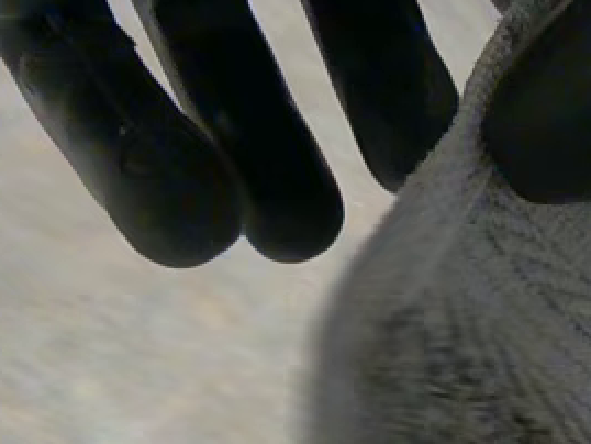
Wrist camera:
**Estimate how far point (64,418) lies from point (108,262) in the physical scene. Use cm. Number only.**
12.0

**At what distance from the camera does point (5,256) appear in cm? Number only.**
65.7

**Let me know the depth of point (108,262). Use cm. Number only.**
66.5

